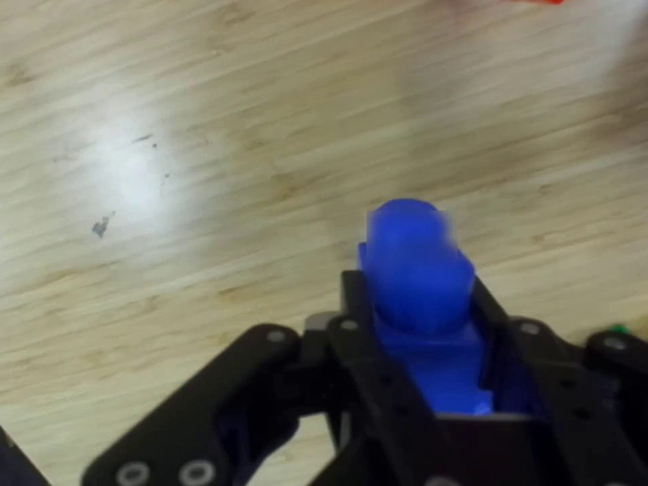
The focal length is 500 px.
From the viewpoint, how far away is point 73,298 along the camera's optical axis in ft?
0.833

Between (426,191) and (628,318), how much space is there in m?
0.128

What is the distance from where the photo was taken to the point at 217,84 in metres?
0.202

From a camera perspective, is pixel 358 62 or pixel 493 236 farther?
pixel 493 236

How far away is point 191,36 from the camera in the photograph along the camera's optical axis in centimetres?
19.4

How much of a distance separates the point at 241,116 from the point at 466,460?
0.165 metres

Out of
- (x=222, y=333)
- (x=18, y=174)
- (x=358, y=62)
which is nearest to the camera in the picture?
(x=358, y=62)

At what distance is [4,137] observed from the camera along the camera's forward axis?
0.215 meters

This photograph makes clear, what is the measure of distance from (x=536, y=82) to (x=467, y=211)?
2.39 inches

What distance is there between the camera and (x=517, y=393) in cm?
12.0

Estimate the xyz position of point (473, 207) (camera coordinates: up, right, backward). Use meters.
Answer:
(0.016, 0.068, -0.226)

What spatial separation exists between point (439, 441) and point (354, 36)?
16.0 cm

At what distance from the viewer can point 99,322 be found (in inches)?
10.27

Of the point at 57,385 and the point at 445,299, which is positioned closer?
the point at 445,299

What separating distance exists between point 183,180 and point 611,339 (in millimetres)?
176

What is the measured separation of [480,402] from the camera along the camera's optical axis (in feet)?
0.478

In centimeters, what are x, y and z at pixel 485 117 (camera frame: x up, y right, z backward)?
(5.3, 6.7, -20.6)

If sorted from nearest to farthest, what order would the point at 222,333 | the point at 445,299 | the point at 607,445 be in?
the point at 607,445
the point at 445,299
the point at 222,333

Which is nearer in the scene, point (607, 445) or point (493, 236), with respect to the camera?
point (607, 445)

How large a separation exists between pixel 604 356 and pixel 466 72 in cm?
12.5

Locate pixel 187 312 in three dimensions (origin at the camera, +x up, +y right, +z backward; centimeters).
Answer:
(-3.6, -7.0, -25.7)

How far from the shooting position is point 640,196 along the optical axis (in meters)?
0.221

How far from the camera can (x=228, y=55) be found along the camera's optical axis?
196mm
